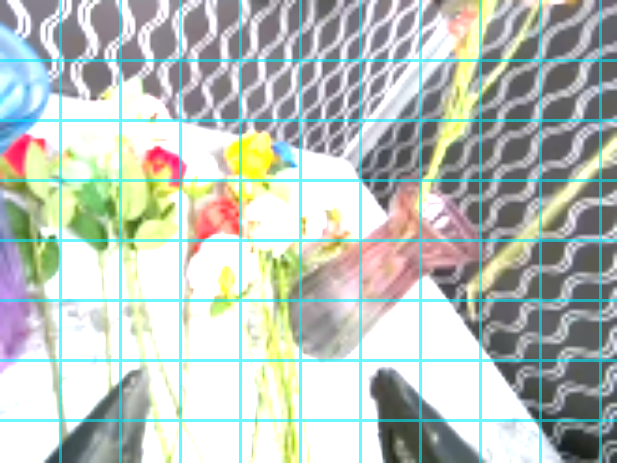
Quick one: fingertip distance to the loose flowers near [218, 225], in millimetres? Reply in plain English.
The loose flowers near [218, 225] is located 320 millimetres from the end effector's fingertips.
